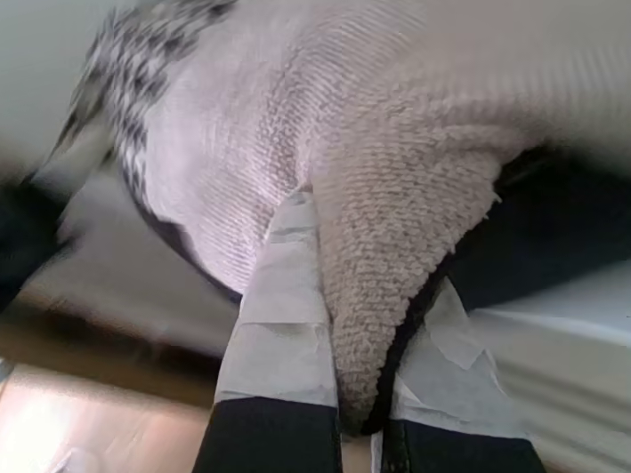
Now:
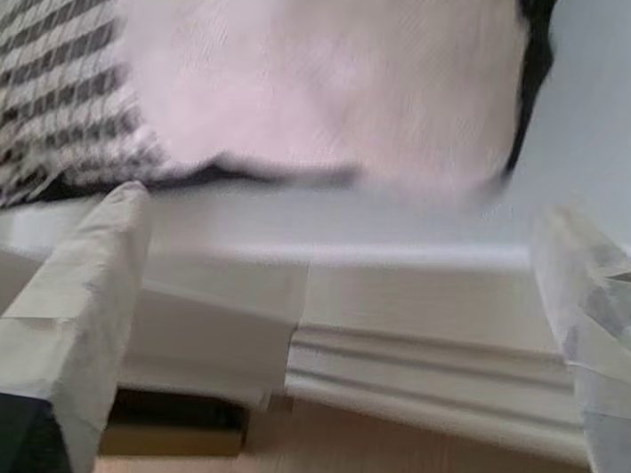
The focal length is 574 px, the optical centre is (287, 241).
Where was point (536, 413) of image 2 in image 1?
out of view
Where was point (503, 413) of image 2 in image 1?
[622, 464]
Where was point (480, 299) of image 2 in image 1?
[617, 350]
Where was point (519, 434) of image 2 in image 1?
out of view
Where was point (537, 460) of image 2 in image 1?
out of view
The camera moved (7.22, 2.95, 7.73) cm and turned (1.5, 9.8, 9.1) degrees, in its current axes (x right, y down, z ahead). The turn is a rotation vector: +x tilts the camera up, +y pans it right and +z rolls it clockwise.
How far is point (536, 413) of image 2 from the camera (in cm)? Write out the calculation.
In image 1: out of view, so can't triangulate
Depth ≈ 63.6 cm
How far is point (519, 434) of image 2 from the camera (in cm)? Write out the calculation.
In image 1: out of view, so can't triangulate
Depth ≈ 65.0 cm
